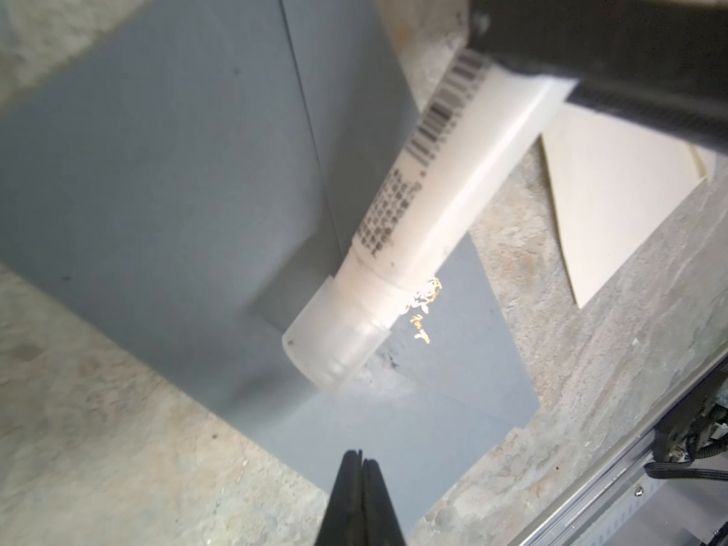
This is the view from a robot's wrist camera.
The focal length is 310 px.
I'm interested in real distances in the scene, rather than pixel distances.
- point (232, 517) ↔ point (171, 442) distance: 45 millimetres.
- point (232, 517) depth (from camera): 116 millimetres.
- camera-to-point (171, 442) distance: 97 millimetres.
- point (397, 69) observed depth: 96 millimetres.
